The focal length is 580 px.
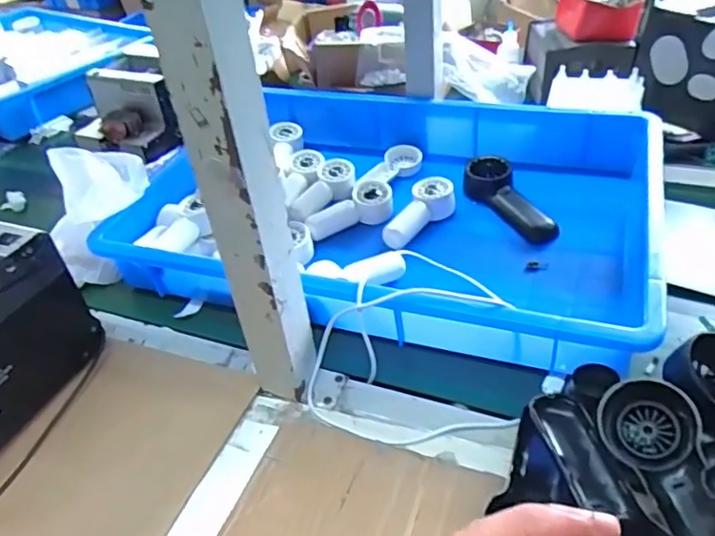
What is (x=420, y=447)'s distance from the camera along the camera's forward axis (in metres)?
0.46

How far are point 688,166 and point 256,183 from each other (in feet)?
2.08

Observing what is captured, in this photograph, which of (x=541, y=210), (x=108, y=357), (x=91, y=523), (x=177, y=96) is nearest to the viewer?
(x=177, y=96)

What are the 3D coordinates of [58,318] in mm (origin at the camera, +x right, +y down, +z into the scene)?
(-268, 45, 521)

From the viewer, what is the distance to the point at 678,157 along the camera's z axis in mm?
775

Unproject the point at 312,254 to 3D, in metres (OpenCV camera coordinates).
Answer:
(-0.052, -0.016, 0.666)

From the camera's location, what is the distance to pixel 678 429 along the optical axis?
407 mm

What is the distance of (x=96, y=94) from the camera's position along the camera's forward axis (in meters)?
0.85

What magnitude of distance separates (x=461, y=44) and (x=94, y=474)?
0.71 metres

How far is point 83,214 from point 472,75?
551mm

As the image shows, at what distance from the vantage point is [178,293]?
0.64 metres

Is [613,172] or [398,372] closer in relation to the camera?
[398,372]

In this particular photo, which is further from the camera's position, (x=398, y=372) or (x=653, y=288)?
(x=398, y=372)

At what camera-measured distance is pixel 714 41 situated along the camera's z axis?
0.72 meters

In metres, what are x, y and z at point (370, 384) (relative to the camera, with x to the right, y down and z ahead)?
(0.012, 0.106, 0.525)

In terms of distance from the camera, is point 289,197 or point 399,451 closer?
point 399,451

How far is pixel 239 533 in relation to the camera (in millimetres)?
419

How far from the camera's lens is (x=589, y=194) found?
69.1 centimetres

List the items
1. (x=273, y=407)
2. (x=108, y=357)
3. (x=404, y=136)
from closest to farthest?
(x=273, y=407) < (x=108, y=357) < (x=404, y=136)

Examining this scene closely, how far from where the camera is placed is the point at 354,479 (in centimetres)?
44.2

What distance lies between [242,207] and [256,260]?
0.05 meters

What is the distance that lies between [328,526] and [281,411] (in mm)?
116

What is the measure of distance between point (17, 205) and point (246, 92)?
0.68 meters
